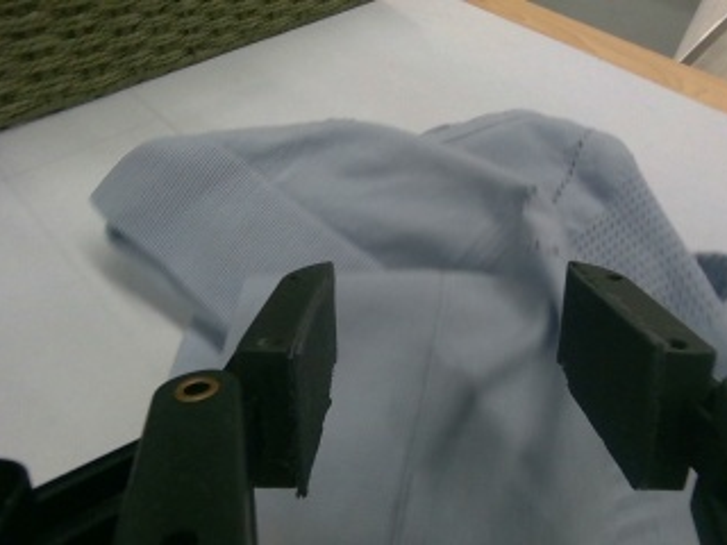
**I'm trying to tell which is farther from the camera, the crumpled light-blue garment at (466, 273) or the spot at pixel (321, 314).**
The crumpled light-blue garment at (466, 273) is the more distant one.

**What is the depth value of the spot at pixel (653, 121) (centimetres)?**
32.9 centimetres from the camera.

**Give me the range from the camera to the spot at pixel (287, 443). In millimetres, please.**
The spot at pixel (287, 443) sits about 75 millimetres away.

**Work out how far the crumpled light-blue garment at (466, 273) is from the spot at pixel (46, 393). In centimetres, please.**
I get 17.2 centimetres.

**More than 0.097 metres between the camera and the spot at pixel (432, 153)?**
yes

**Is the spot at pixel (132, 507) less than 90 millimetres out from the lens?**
yes

